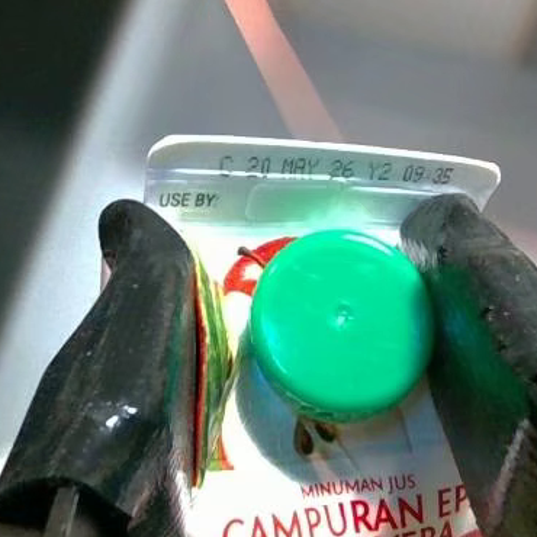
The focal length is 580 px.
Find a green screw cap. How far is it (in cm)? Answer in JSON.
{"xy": [341, 330], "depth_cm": 8.0}
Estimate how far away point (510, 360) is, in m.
0.06
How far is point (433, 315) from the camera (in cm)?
8.3
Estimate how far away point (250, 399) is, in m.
0.09
